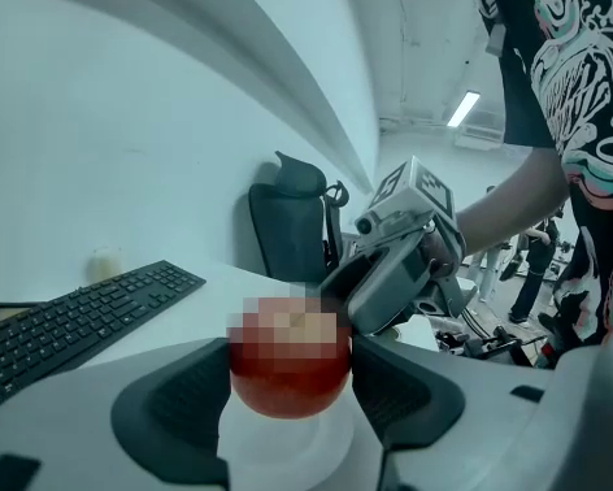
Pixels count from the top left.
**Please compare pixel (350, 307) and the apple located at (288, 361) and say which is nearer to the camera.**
the apple located at (288, 361)

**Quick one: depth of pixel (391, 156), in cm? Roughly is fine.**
382 cm

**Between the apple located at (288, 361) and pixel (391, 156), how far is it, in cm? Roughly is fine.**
459 cm

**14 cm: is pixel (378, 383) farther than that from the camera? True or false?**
false

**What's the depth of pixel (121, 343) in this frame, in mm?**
175 mm

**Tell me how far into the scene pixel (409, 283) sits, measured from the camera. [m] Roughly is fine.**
0.13 m

